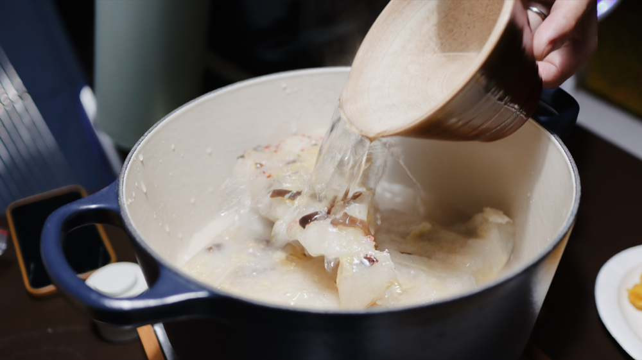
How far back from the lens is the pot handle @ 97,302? Roughly 27.4 centimetres
